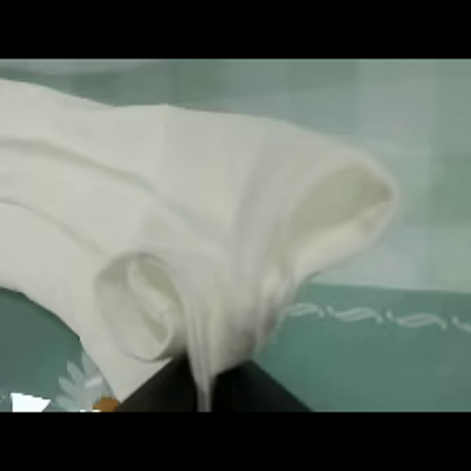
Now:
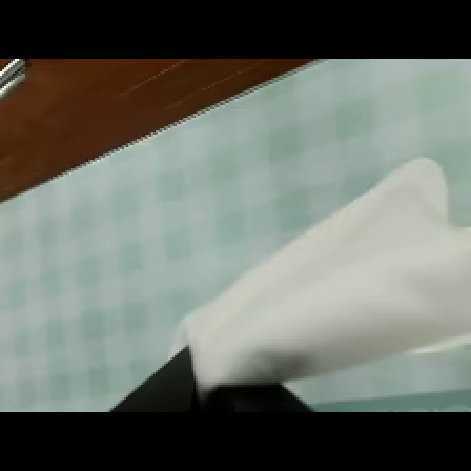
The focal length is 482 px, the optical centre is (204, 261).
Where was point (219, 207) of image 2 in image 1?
out of view
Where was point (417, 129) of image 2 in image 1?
out of view
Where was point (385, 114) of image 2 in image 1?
out of view
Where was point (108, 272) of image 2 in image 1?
out of view
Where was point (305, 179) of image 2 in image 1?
out of view
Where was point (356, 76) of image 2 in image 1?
out of view
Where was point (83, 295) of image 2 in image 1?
out of view
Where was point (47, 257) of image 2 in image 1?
out of view
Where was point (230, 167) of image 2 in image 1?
out of view
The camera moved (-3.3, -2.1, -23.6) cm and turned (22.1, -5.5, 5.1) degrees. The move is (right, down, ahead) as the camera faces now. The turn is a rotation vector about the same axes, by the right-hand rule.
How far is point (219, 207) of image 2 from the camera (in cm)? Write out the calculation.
Same point in image 1: out of view, so can't triangulate
Estimated depth ≈ 59.6 cm
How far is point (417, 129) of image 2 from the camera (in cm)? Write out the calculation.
Same point in image 1: out of view, so can't triangulate
Estimated depth ≈ 48.2 cm
